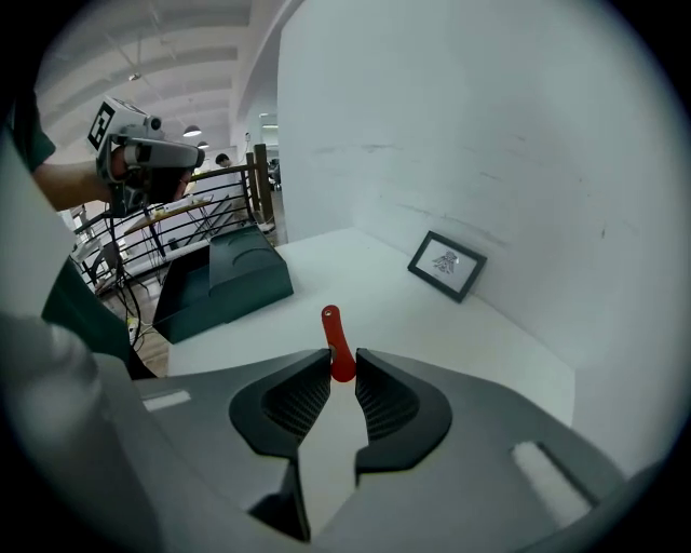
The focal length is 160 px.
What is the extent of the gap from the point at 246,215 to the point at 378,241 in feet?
8.463

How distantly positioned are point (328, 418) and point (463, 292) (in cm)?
33.9

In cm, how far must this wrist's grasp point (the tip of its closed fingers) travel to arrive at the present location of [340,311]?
19.4

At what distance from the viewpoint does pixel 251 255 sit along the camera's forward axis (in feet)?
1.000

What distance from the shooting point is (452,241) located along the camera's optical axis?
0.338m

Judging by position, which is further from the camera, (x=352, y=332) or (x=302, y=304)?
(x=302, y=304)

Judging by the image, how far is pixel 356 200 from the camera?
1.842 ft

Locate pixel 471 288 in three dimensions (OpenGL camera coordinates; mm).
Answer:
(293, -43, -335)

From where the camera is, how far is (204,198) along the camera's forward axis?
1.404m

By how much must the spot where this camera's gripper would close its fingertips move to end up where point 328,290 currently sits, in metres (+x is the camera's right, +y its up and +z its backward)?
(-0.035, 0.013, -0.237)

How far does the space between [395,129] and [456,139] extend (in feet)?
0.556

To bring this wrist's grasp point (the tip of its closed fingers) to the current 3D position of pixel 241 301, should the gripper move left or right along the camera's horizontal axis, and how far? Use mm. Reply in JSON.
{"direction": "left", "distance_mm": 185}

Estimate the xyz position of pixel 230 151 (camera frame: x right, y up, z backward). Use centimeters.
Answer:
(-301.4, 305.4, -307.6)

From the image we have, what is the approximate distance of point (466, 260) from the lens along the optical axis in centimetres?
31.3

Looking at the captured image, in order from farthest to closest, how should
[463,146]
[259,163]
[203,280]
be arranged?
[259,163] > [203,280] > [463,146]

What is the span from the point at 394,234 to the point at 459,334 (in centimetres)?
32.5

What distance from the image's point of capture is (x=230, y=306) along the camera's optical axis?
25.0 cm

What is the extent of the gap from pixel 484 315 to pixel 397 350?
22.1 centimetres

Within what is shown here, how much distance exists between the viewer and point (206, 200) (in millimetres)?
1324

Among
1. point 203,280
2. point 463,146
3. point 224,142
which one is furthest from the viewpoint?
point 224,142

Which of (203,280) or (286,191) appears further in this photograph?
(286,191)

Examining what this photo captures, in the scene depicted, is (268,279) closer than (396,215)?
Yes

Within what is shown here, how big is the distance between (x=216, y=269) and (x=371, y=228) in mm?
462

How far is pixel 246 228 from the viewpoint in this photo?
0.404 meters

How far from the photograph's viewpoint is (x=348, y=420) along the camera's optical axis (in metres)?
0.159

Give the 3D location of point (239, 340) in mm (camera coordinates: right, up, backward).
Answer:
(-185, -118, -234)

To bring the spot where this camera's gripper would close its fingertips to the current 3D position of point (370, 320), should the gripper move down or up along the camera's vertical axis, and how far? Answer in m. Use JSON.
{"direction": "down", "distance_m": 0.035}
